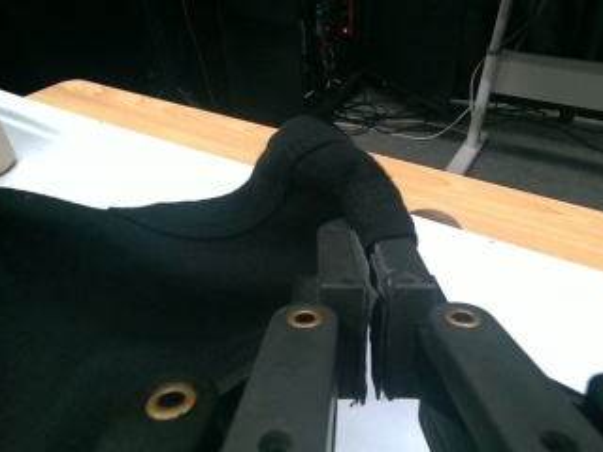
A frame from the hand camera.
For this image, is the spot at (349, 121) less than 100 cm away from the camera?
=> no
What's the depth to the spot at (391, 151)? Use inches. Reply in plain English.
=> In camera coordinates, the spot at (391, 151) has a depth of 64.3 in.
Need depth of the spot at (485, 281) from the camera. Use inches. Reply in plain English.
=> Along the camera's viewing axis, the spot at (485, 281) is 9.8 in out.
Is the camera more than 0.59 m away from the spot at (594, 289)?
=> no
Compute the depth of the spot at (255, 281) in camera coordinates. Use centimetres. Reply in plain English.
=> Along the camera's viewing axis, the spot at (255, 281) is 16.6 cm out.
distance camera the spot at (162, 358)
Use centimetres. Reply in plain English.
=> Seen from the camera, the spot at (162, 358) lies at a depth of 16.0 cm.
